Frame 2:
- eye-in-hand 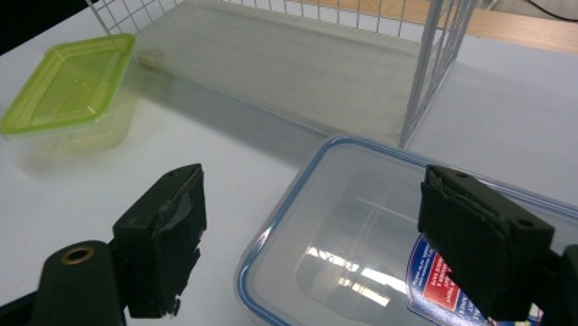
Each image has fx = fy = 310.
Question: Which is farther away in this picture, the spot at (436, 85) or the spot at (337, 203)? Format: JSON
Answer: {"value": "spot at (436, 85)"}

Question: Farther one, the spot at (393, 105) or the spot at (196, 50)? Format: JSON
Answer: {"value": "spot at (196, 50)"}

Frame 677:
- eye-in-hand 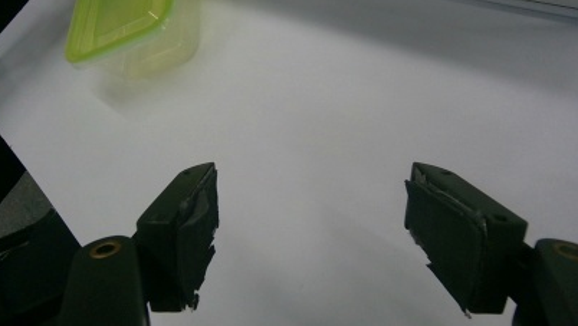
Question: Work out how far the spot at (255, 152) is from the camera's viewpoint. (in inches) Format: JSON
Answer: {"value_in": 8.5}

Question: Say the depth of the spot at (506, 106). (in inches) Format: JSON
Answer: {"value_in": 6.7}

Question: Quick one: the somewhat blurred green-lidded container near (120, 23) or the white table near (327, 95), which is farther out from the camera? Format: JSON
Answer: {"value": "somewhat blurred green-lidded container"}

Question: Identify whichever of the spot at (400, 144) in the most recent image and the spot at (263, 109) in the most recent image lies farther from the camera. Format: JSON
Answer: {"value": "spot at (263, 109) in the most recent image"}

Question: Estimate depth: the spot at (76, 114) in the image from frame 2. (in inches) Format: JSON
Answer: {"value_in": 11.3}

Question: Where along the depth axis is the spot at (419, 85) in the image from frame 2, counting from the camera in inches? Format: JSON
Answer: {"value_in": 8.8}

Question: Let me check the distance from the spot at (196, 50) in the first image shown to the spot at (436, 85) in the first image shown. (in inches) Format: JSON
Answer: {"value_in": 11.0}

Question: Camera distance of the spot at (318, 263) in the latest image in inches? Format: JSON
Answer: {"value_in": 7.0}

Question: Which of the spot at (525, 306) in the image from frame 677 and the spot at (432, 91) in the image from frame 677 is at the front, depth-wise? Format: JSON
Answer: {"value": "spot at (525, 306) in the image from frame 677"}

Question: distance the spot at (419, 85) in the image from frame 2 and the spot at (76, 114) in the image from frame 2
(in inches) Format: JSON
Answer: {"value_in": 11.6}

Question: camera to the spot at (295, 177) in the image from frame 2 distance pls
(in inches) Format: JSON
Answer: {"value_in": 10.5}

